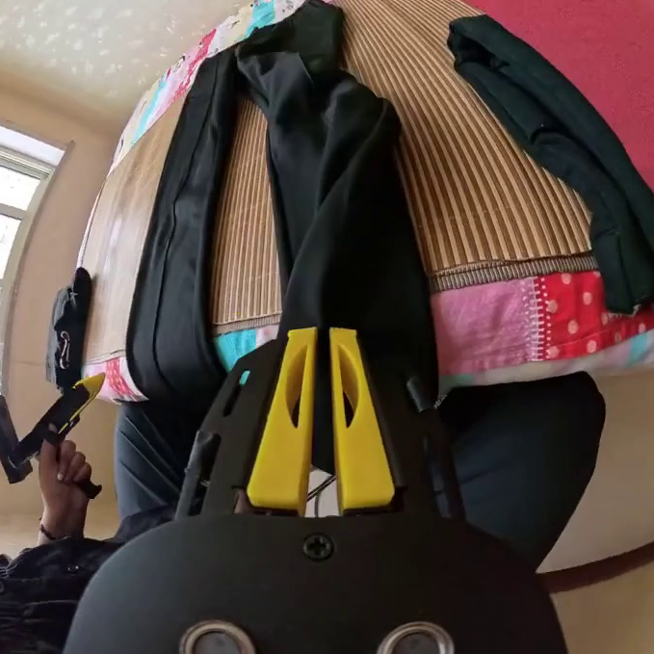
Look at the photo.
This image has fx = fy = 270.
What's the distance from my viewpoint to pixel <431, 331>?
A) 17.6 cm B) 12.4 cm C) 25.1 cm
A) 17.6 cm
Estimate the camera's range to pixel <454, 331>.
A) 31.4 cm B) 17.5 cm C) 56.3 cm
B) 17.5 cm
Along the viewing direction, how far away is pixel <203, 373>?
A) 19.6 cm B) 28.3 cm C) 13.6 cm
B) 28.3 cm
Give me the range from the camera to pixel <175, 123>.
A) 54.5 cm B) 29.2 cm
A) 54.5 cm
From pixel <234, 162>, how far is pixel <232, 209>?
A) 9.2 cm B) 19.1 cm C) 4.5 cm
A) 9.2 cm
Depth to pixel <376, 157>, please.
A) 18.9 cm B) 10.7 cm C) 33.6 cm D) 59.5 cm
A) 18.9 cm
For this image, is pixel <234, 162> less than 20 cm away from the camera?
A) Yes B) No
B) No
